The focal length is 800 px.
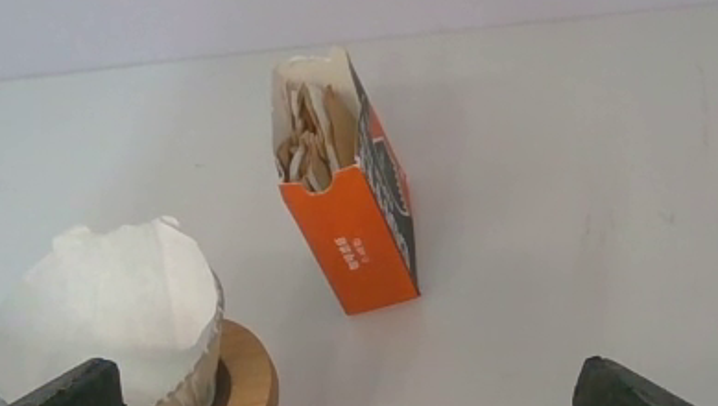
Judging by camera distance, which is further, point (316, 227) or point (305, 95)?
point (305, 95)

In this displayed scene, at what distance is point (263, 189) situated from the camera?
688 millimetres

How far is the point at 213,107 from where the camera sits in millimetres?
801

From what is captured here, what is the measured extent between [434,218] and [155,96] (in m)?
0.380

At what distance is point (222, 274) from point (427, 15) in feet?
1.083

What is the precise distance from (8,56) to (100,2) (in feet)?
0.535

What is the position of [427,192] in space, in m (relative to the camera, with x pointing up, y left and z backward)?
(0.007, -0.053, -0.630)

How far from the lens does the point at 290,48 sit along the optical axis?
33.28 inches

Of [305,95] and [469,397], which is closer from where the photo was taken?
[469,397]

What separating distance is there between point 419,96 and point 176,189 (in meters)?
0.233

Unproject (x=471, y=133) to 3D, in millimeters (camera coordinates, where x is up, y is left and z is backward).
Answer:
(56, -93, -667)

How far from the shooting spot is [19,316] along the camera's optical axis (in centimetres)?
33.4

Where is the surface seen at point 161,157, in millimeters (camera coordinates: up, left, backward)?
(42, 188, -765)

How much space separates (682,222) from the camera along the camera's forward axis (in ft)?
1.779

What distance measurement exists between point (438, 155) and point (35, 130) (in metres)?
0.462

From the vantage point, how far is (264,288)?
0.600m

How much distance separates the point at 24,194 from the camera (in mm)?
783

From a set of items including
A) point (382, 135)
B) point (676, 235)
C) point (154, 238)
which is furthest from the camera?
point (382, 135)

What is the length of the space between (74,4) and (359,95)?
44.8 centimetres

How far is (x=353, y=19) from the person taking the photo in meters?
0.805

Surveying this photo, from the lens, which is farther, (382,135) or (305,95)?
(382,135)

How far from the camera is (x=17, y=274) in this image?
0.695 m

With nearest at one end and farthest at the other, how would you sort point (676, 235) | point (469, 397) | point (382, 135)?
point (469, 397) → point (676, 235) → point (382, 135)
